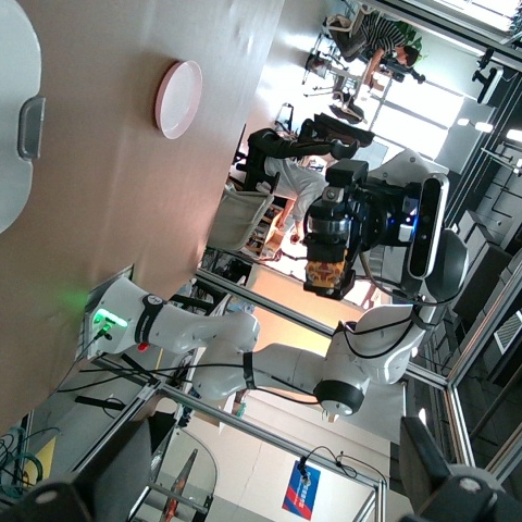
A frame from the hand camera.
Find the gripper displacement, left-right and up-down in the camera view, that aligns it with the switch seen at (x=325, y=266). Just 3.3 cm right and 3.5 cm up.
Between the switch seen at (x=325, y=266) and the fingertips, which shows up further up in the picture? The switch seen at (x=325, y=266) is further up in the picture.
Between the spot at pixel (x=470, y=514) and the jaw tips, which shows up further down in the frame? In the frame, the spot at pixel (x=470, y=514) appears further down.
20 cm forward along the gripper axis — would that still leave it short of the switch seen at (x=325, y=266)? Yep
